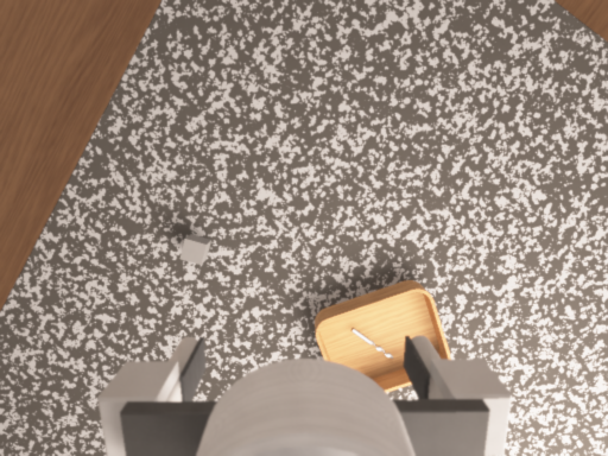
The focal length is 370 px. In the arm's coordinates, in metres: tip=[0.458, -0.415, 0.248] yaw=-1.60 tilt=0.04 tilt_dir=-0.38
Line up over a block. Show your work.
Block: pixel (195, 249)
Where the gripper would land: (300, 234)
Offset right in the picture ~ -0.116 m
Offset up in the picture ~ -0.011 m
Picture right, in the arm's axes = (cos(yaw), sin(yaw)) = (cos(-1.60), sin(-1.60)) = (-0.029, -1.000)
Picture up, in the arm's axes = (-sin(yaw), cos(yaw)) = (1.000, -0.029)
Move = offset right * picture right + offset up * picture up = -0.116 * (-0.029, -1.000) + (-0.011) * (1.000, -0.029) = (-0.008, 0.116) m
Goal = tip + move = (0.458, -0.415) + (-0.008, 0.116) = (0.450, -0.299) m
Length of the move = sqrt((-0.008)**2 + 0.116**2) = 0.116 m
Already lined up (within 0.02 m)? 0.116 >= 0.02, so no
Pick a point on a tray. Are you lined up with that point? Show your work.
Tray: pixel (380, 331)
Where the gripper would land: (300, 234)
Offset right in the picture ~ 0.097 m
Offset up in the picture ~ -0.120 m
Picture right, in the arm's axes = (cos(yaw), sin(yaw)) = (cos(-1.60), sin(-1.60)) = (-0.029, -1.000)
Picture up, in the arm's axes = (-sin(yaw), cos(yaw)) = (1.000, -0.029)
Move = offset right * picture right + offset up * picture up = 0.097 * (-0.029, -1.000) + (-0.120) * (1.000, -0.029) = (-0.123, -0.094) m
Goal = tip + move = (0.458, -0.415) + (-0.123, -0.094) = (0.335, -0.509) m
Length of the move = sqrt((-0.123)**2 + (-0.094)**2) = 0.155 m
Lined up (within 0.02 m)? 0.155 >= 0.02, so no
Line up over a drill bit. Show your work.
Drill bit: pixel (371, 342)
Where the gripper would land: (300, 234)
Offset right in the picture ~ 0.085 m
Offset up in the picture ~ -0.132 m
Picture right, in the arm's axes = (cos(yaw), sin(yaw)) = (cos(-1.60), sin(-1.60)) = (-0.029, -1.000)
Picture up, in the arm's axes = (-sin(yaw), cos(yaw)) = (1.000, -0.029)
Move = offset right * picture right + offset up * picture up = 0.085 * (-0.029, -1.000) + (-0.132) * (1.000, -0.029) = (-0.134, -0.081) m
Goal = tip + move = (0.458, -0.415) + (-0.134, -0.081) = (0.324, -0.496) m
Length of the move = sqrt((-0.134)**2 + (-0.081)**2) = 0.157 m
Already lined up (within 0.02 m)? 0.157 >= 0.02, so no
